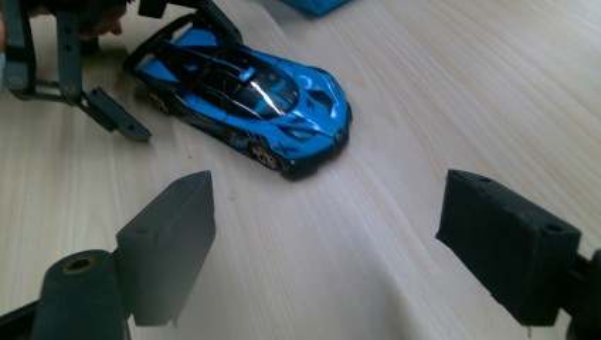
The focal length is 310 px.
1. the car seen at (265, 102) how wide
~0.062 m.
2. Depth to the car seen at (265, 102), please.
~0.179 m.
